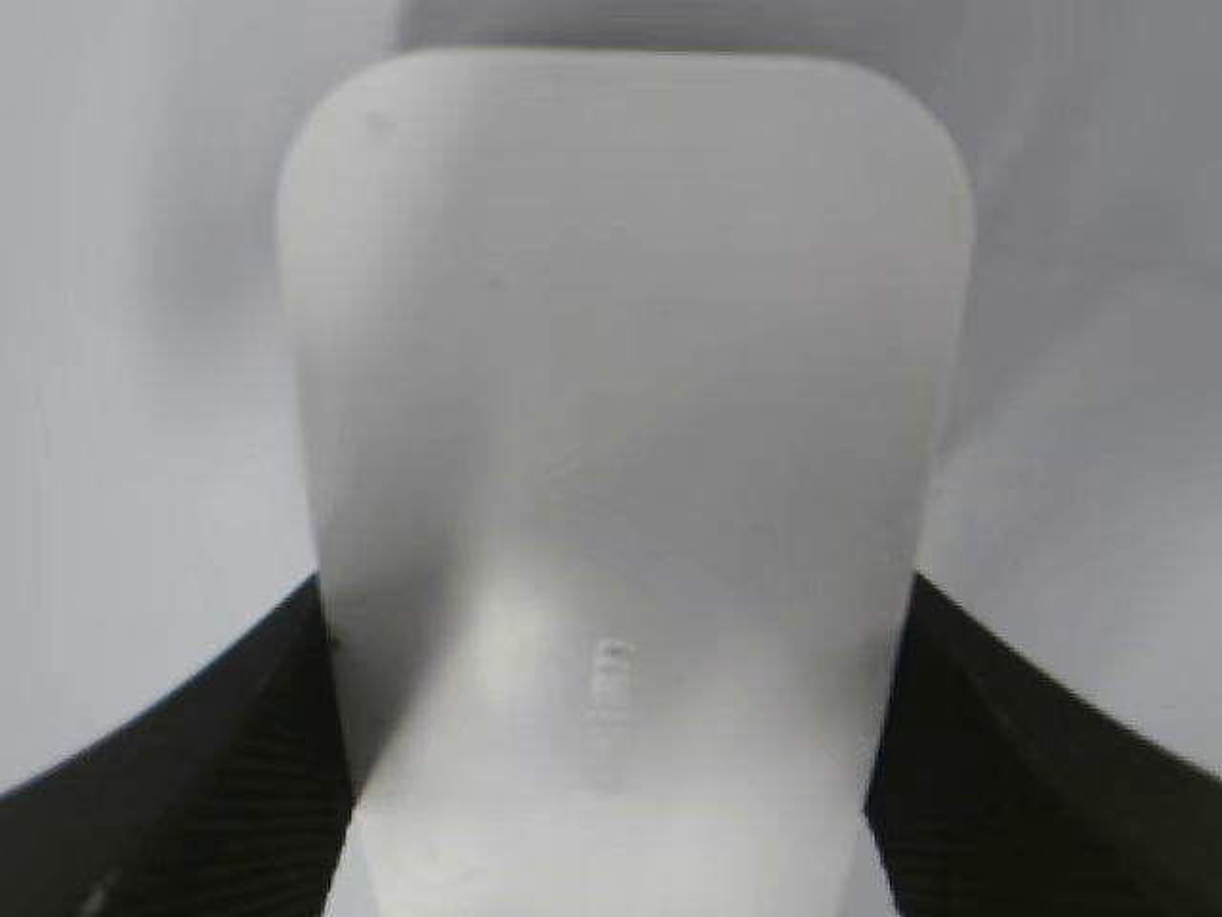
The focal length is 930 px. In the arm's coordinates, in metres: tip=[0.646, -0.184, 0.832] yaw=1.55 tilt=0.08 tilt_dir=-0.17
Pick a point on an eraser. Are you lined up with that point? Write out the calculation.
Eraser: at (621, 480)
Where the gripper would land: (606, 620)
Gap right in the picture ≈ 0.001 m
Gap up in the picture ≈ 0.030 m
Picture right, in the arm's axes = (cos(yaw), sin(yaw)) = (cos(1.55), sin(1.55)) = (0.021, 1.000)
Picture up, in the arm's axes = (-sin(yaw), cos(yaw)) = (-1.000, 0.021)
Move = gap right × picture right + gap up × picture up = 0.001 × (0.021, 1.000) + 0.030 × (-1.000, 0.021) = (-0.030, 0.002) m
New position = tip + move = (0.646, -0.184) + (-0.030, 0.002) = (0.616, -0.182) m
Length of the move = √((-0.030)² + 0.002²) = 0.030 m
Lined up (within 0.02 m)? 0.030 ≥ 0.02, so no
